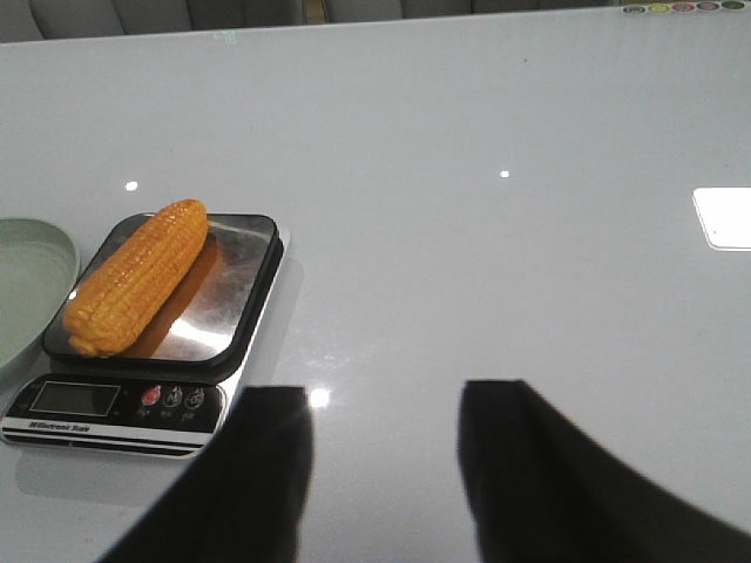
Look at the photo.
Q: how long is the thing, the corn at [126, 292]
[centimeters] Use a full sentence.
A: The span of the corn at [126, 292] along its longest direction is 12.6 cm.
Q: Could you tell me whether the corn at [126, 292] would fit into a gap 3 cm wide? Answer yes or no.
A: no
